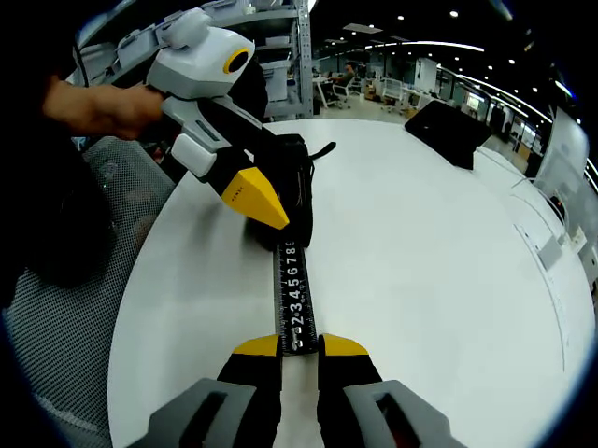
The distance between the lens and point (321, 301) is 0.148 meters.
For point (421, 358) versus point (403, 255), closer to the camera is point (421, 358).
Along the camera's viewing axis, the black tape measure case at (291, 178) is 0.146 meters out.
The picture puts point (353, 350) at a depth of 0.084 meters.
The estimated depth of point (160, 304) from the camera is 0.144 meters.
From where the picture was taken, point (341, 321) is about 0.136 meters away.
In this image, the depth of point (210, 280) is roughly 0.162 meters.
